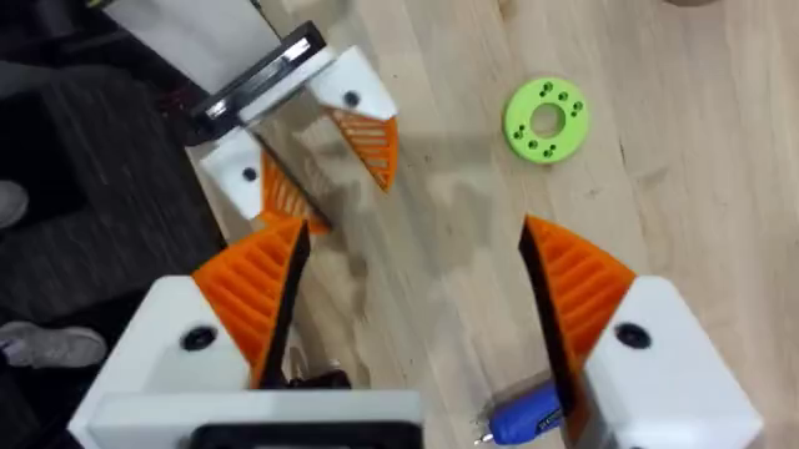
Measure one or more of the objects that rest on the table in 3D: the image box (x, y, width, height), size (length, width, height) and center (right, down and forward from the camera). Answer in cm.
1. green plastic ring: [503, 77, 86, 88]; [8.7, 8.7, 2.1]; [15.5, -11.1, 48.7] cm

